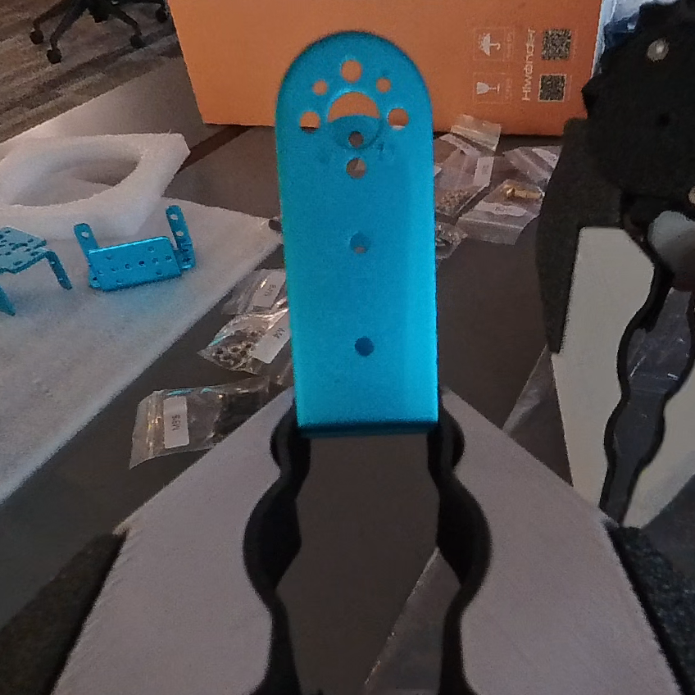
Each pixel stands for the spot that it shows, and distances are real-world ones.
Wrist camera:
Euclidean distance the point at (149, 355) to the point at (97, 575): 25.4 cm
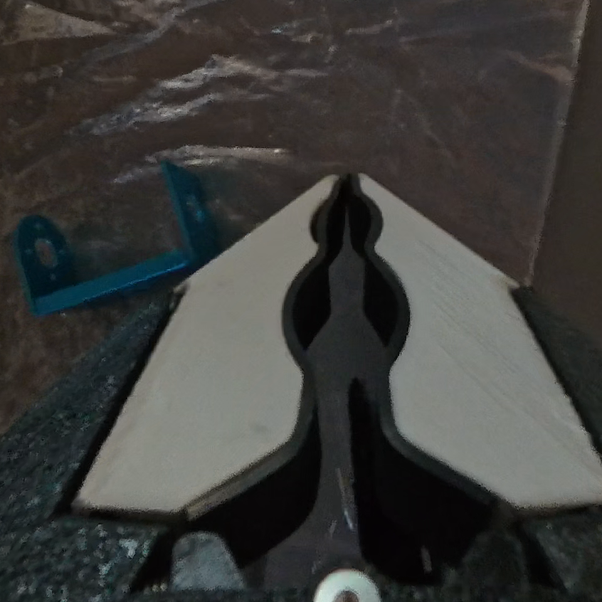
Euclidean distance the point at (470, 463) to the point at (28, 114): 16.1 cm
